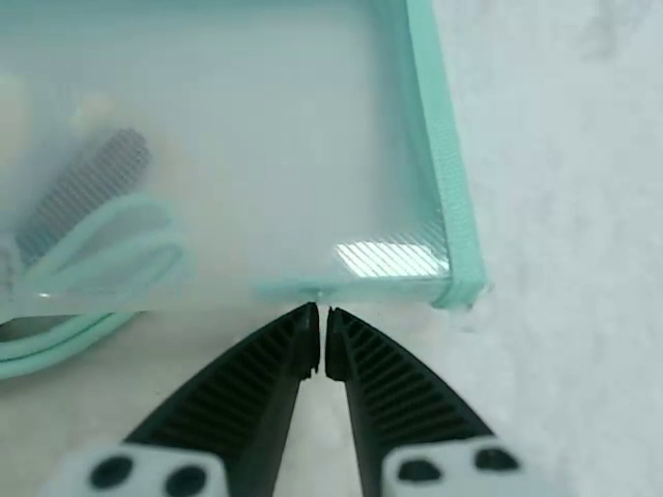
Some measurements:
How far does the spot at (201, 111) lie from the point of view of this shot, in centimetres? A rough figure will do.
17
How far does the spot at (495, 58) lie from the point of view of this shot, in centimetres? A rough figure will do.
19
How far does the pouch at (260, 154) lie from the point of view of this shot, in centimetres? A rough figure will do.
17
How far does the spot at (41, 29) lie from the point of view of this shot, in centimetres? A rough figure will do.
18
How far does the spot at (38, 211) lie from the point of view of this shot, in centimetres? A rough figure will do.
16
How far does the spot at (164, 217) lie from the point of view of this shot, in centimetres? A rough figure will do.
16
